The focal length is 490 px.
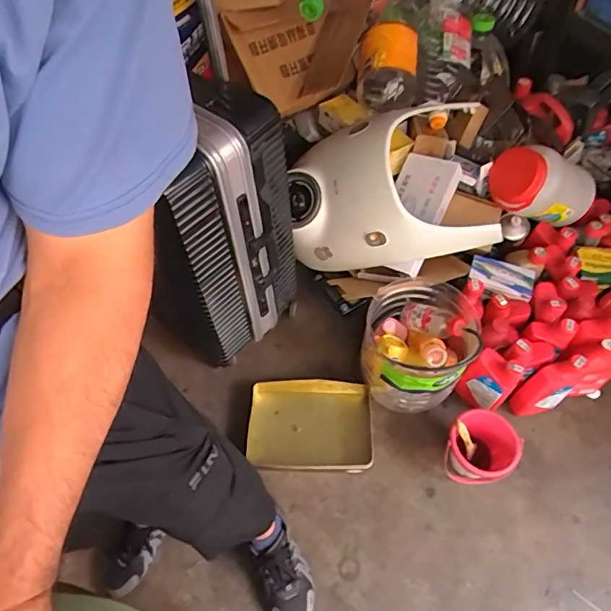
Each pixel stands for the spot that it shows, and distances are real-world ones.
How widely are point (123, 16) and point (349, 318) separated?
1195 millimetres

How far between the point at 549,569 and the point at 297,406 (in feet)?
2.276

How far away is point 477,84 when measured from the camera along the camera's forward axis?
1512 mm

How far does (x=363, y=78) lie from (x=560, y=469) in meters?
1.151

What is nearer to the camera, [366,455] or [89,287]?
[89,287]

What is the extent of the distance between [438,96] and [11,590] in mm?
1433

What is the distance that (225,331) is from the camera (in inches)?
48.57

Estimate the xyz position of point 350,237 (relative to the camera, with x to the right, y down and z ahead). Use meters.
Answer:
(0.115, -0.172, 1.244)

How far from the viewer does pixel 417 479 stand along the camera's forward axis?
3.928 feet

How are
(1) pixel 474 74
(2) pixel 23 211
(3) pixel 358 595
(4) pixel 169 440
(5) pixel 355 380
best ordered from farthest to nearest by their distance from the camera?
(1) pixel 474 74, (5) pixel 355 380, (3) pixel 358 595, (4) pixel 169 440, (2) pixel 23 211

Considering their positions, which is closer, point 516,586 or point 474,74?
point 516,586

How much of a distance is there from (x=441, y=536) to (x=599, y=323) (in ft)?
2.082

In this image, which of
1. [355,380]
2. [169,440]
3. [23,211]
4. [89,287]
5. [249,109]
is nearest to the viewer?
[23,211]

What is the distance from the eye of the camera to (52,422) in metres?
0.323

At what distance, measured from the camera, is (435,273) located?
1.347m

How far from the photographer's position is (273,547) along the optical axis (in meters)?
1.011

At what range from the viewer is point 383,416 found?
127.7 centimetres

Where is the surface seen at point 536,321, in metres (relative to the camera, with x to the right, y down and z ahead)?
(0.585, 0.039, 1.238)

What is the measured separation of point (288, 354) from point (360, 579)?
0.588m

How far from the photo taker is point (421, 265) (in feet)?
4.230

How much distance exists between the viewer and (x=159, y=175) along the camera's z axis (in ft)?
0.985

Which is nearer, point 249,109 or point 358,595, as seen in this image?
point 249,109

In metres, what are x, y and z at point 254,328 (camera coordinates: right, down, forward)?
(-0.132, 0.061, 1.271)
